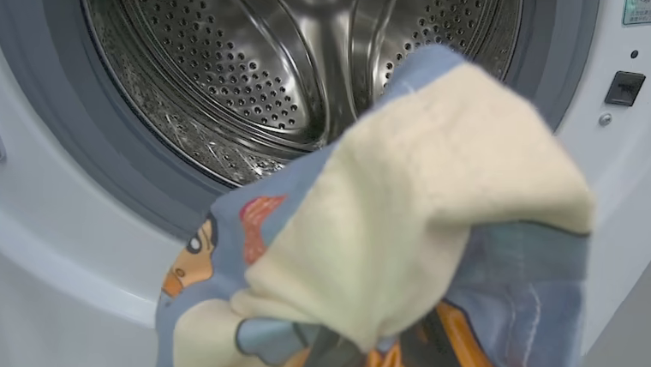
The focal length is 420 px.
is the point at (x=100, y=145) further away than 12 cm from cam yes
Does the point at (x=76, y=145) fall at a range of less than 20 cm from the camera? no
how far away is the point at (x=150, y=207) from the camera in this shot
Use cm. Digits only. 28.6
delta depth the point at (x=275, y=40) vs the point at (x=44, y=186) (cm)? Digits only. 26.9
what is distance of the point at (x=146, y=301) to the camera
Use cm. Digits only. 32.6
How far off is the point at (x=275, y=40) from the point at (x=146, y=301) (cm)? Digits only. 34.5
